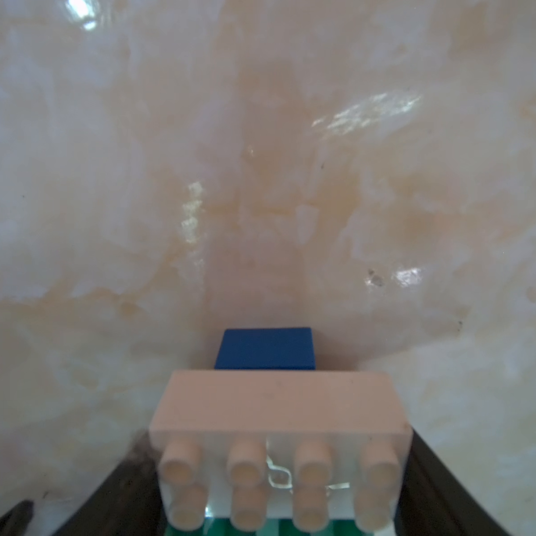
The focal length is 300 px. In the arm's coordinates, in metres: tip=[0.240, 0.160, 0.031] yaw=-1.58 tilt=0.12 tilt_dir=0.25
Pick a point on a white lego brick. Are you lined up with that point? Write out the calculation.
White lego brick: at (279, 431)
Going straight down, the gripper lands at: (274, 435)
Offset right in the picture ~ 0.002 m
Offset up in the picture ~ 0.023 m
Picture right, in the arm's axes = (cos(yaw), sin(yaw)) = (cos(-1.58), sin(-1.58)) = (-0.009, -1.000)
Picture up, in the arm's axes = (-sin(yaw), cos(yaw)) = (1.000, -0.009)
Move = offset right * picture right + offset up * picture up = 0.002 * (-0.009, -1.000) + 0.023 * (1.000, -0.009) = (0.023, -0.002) m
Target = tip + move = (0.240, 0.160) + (0.023, -0.002) = (0.263, 0.158) m
Distance to move = sqrt(0.023**2 + (-0.002)**2) = 0.023 m
Lined up (within 0.02 m)? 0.023 >= 0.02, so no
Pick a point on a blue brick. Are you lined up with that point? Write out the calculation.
Blue brick: at (265, 347)
Going straight down, the gripper lands at: (274, 435)
Offset right in the picture ~ -0.003 m
Offset up in the picture ~ 0.021 m
Picture right, in the arm's axes = (cos(yaw), sin(yaw)) = (cos(-1.58), sin(-1.58)) = (-0.009, -1.000)
Picture up, in the arm's axes = (-sin(yaw), cos(yaw)) = (1.000, -0.009)
Move = offset right * picture right + offset up * picture up = -0.003 * (-0.009, -1.000) + 0.021 * (1.000, -0.009) = (0.021, 0.003) m
Target = tip + move = (0.240, 0.160) + (0.021, 0.003) = (0.261, 0.163) m
Distance to move = sqrt(0.021**2 + 0.003**2) = 0.021 m
Lined up (within 0.02 m)? 0.021 >= 0.02, so no
